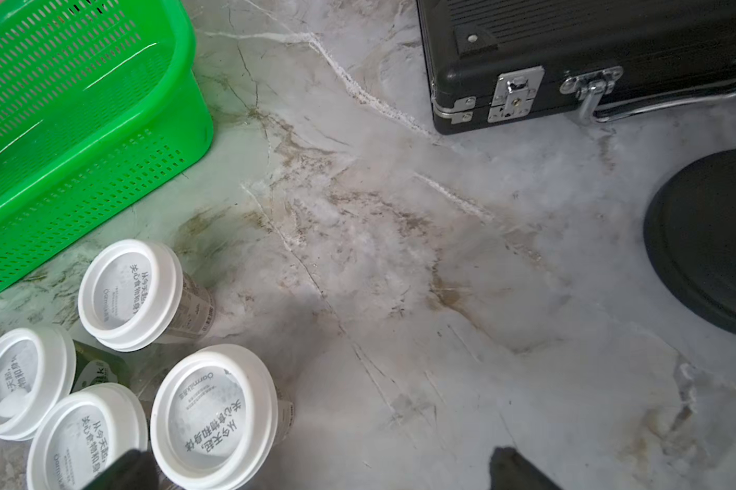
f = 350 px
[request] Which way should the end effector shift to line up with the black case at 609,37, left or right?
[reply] Right
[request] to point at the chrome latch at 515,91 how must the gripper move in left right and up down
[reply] Right 12.7 centimetres; up 8.1 centimetres
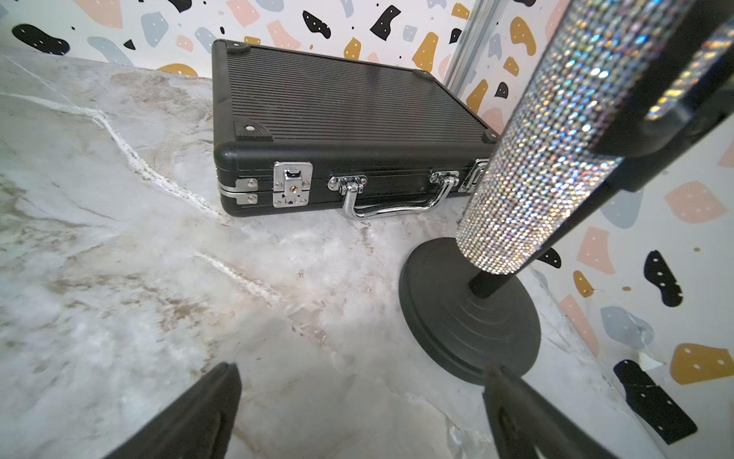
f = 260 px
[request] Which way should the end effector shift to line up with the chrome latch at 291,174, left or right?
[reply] Left
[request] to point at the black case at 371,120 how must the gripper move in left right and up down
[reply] Right 0.7 centimetres; up 6.4 centimetres
